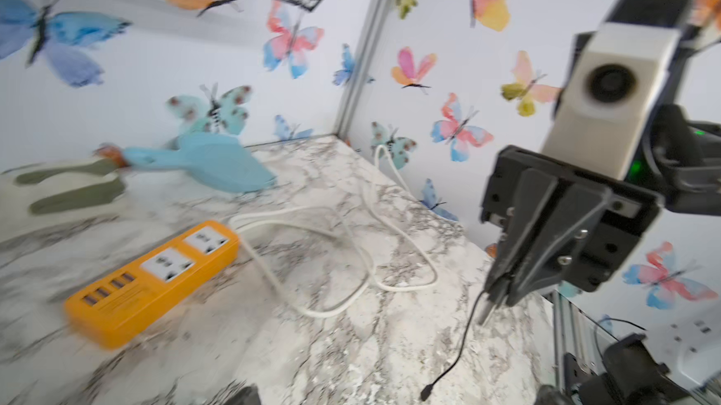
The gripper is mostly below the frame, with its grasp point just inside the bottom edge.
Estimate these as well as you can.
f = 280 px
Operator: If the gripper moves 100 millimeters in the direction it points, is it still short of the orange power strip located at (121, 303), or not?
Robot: yes
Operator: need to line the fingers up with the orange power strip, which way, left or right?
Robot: My answer: left.
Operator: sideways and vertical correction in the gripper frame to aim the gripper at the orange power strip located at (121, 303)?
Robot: Move 253 millimeters to the left and 78 millimeters down.
